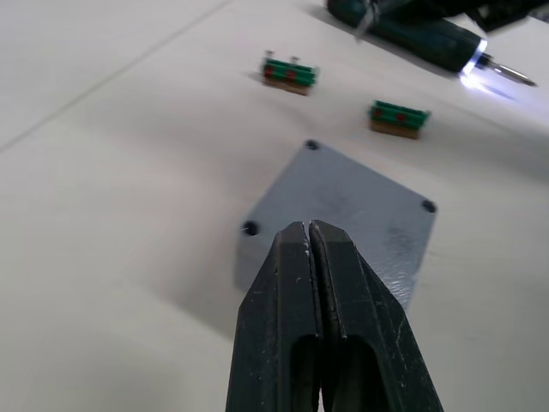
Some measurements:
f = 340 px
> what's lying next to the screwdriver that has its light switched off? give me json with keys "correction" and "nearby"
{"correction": "the screwdriver's light is on, not off", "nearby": "a small green and brown part"}
> What is the Euclidean distance between the screwdriver seen at column 428, row 39 and the spot at column 286, row 96?
Close to 7.1 inches.
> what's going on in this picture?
a robot gripper is over a grey square plate on a pale surface, with two small green parts and a screwdriver further back.
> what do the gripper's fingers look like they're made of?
they look like dark plastic.
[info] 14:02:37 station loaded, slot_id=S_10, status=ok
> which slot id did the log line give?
the slot id is S_10.
